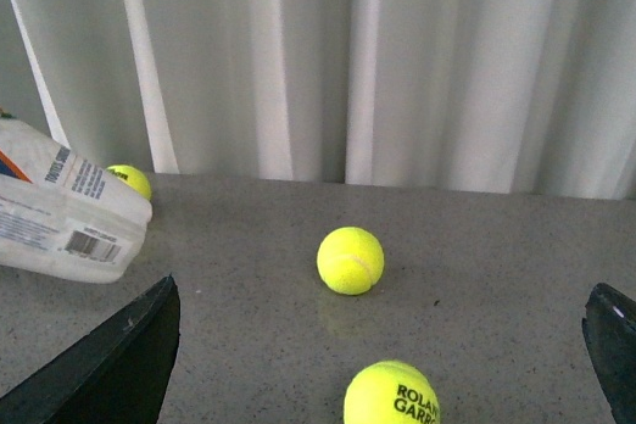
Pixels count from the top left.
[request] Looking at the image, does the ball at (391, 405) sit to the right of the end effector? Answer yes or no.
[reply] Yes
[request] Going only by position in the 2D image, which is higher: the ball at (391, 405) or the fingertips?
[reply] The fingertips
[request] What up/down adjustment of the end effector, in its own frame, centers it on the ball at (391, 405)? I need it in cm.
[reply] Down by 21.5 centimetres
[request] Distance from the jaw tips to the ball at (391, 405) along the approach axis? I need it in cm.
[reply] 12.7 centimetres
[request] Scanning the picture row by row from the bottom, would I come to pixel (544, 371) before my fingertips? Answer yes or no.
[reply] Yes
